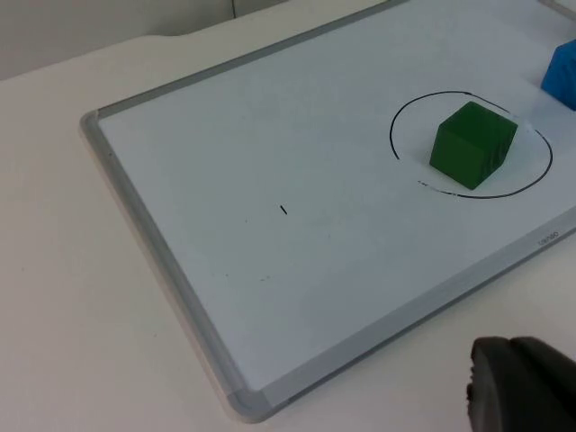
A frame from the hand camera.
**Tell me how far into the scene the green cube at <472, 144> sits, measured from the camera.**
I'd say 48.2cm.

**Depth check: which is nearer the camera, the spot at <131, 183> or the spot at <433, 278>?**
The spot at <433, 278>, I think.

**The spot at <209, 56> is how far from the camera?**
Approximately 67.0cm.

**depth from camera for the spot at <260, 364>**
Roughly 41.1cm from the viewpoint.

**Along the camera's optical axis, how much farther is the spot at <65, 40> than the spot at <562, 211>?**
It's 17.0cm deeper.

**Find the distance between the spot at <291, 269> and the camera.**
The spot at <291, 269> sits about 46.3cm away.

**Judging from the image, how far is the green cube at <472, 144> from the spot at <209, 56>?**
Best guess: 34.5cm.

